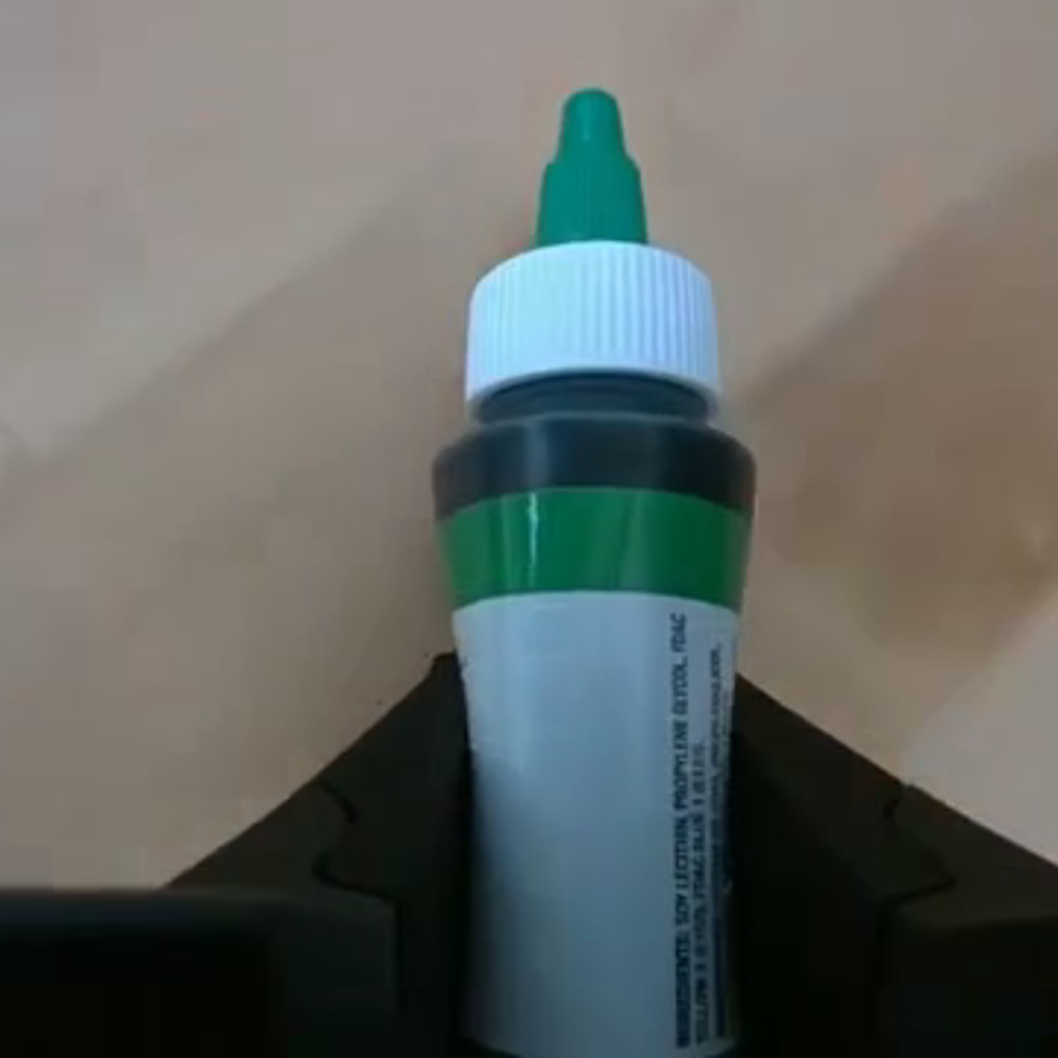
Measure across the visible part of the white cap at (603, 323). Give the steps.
Physical span: about 2.3 cm
Endpoints: (471, 323), (715, 323)
Apparent span = 715 - 471 = 244 px
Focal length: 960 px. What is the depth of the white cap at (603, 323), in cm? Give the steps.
Distance from the camera = focal length * physical span / apparent span = 960 * 2.3 / 244 = 9.0 cm
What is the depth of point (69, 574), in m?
0.097
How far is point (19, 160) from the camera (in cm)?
10.2
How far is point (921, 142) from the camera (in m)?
0.116
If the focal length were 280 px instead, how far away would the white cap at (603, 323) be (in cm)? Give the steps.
Distance from the camera = focal length * physical span / apparent span = 280 * 2.3 / 244 = 2.6 cm
